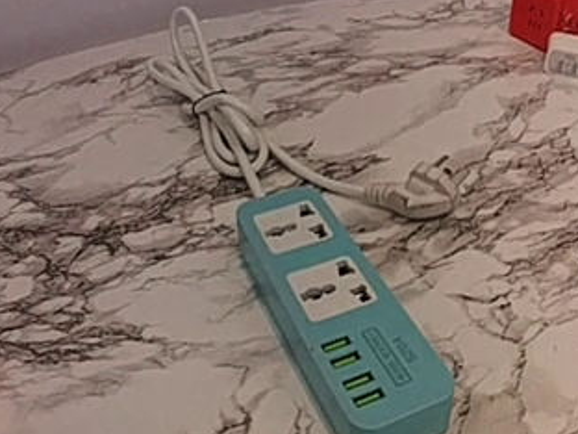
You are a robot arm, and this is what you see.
Prompt: What's farther from the viewpoint: the spot at pixel <206, 154> or the teal power strip at <336, 321>? Answer in a sentence.
Response: Comparing how far the spot at pixel <206, 154> and the teal power strip at <336, 321> are from the camera, the farther is the spot at pixel <206, 154>.

Prompt: distance camera the spot at pixel <236, 280>
[cm] Answer in a sentence.
Response: The spot at pixel <236, 280> has a depth from the camera of 34.4 centimetres.

Prompt: Check which of the spot at pixel <36, 175> and the spot at pixel <434, 412> is farther from the camera. Answer in a sentence.
Response: As for the spot at pixel <36, 175> and the spot at pixel <434, 412>, the farther away is the spot at pixel <36, 175>.

Prompt: What's the distance from my viewpoint to the spot at pixel <565, 268>, in cm? Answer in a sentence.
Response: The depth at the spot at pixel <565, 268> is 33.1 centimetres.

Prompt: Judging by depth only, is the spot at pixel <58, 358> nearer to the viewer than the spot at pixel <39, 123>? (Y/N)
Response: Y

